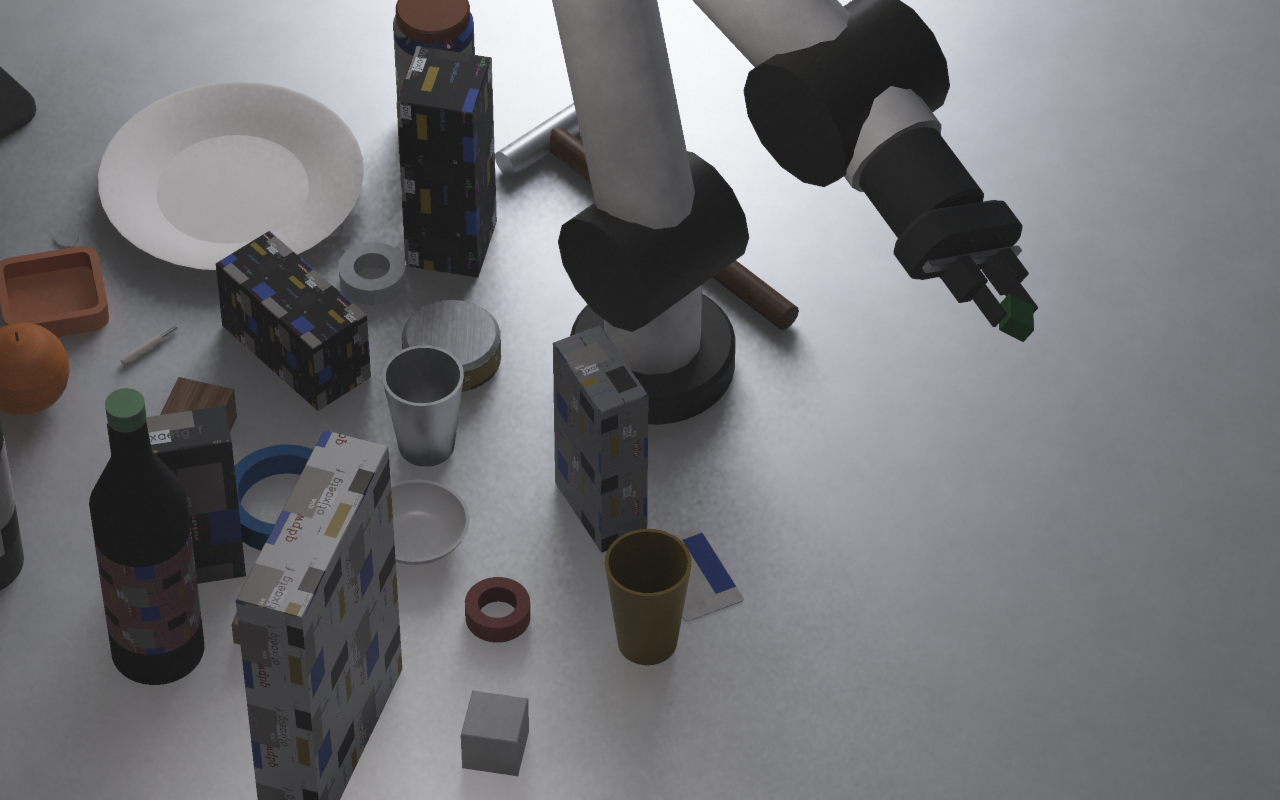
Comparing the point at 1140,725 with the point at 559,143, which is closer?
the point at 1140,725

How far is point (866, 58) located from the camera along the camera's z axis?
3140 millimetres

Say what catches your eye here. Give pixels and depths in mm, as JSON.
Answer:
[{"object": "cup", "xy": [647, 593], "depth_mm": 3261}, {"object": "bottle", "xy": [145, 553], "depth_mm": 3204}]

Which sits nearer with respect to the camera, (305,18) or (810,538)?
(810,538)

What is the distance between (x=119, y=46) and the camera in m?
3.822

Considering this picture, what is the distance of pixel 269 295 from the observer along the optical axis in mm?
3504

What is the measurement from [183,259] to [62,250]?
10.7 centimetres

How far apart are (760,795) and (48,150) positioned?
95.5 centimetres

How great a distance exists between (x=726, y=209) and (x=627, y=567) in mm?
319

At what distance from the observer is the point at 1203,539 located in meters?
3.434

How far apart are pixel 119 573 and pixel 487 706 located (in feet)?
1.010

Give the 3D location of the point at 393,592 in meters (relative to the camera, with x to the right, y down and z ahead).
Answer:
(-0.195, 0.152, 3.253)

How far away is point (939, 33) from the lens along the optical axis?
3838mm

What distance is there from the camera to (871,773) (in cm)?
327.3

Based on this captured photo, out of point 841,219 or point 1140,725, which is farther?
point 841,219

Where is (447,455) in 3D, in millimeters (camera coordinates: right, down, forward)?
(-163, 47, 3484)

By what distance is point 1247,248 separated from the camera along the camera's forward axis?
3656mm

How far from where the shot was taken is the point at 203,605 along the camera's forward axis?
3.383 m
